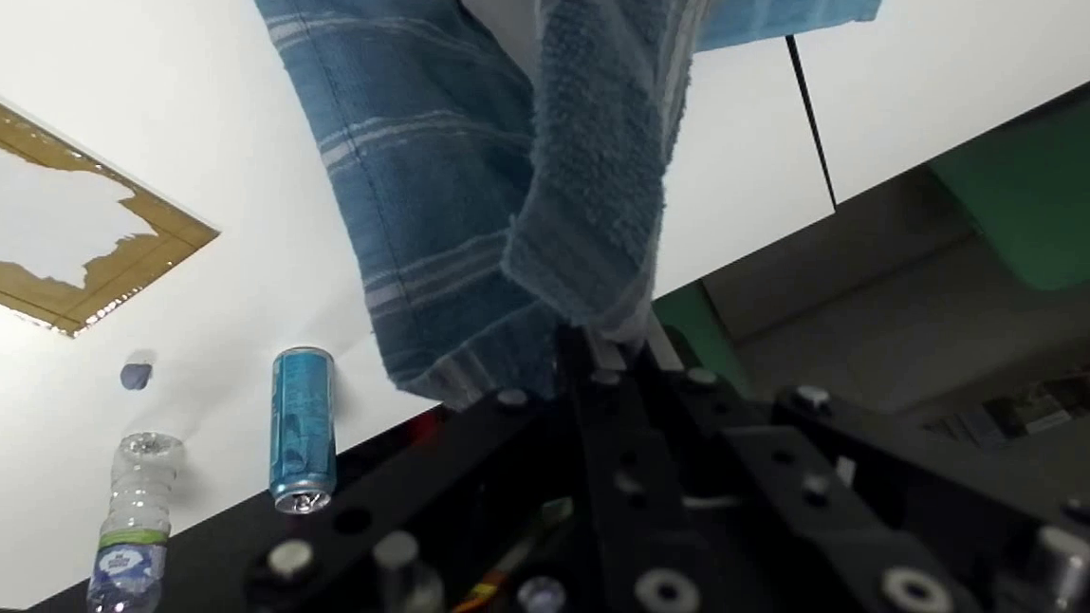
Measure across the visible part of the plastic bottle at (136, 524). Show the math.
True size ~ 6.8 cm
Edge pixels: (106, 520), (169, 530)
Size in pixels = sqrt((169 - 106)**2 + (530 - 520)**2) = 64 px
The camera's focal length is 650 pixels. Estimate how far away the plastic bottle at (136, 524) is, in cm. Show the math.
Depth = focal length * true size / size in pixels = 650 * 6.8 / 64 = 69.1 cm
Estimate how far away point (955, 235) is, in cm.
144.6
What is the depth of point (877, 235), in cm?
138.2
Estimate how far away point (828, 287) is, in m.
1.50
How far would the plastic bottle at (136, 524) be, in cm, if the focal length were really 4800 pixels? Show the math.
Depth = focal length * true size / size in pixels = 4800 * 6.8 / 64 = 510.0 cm
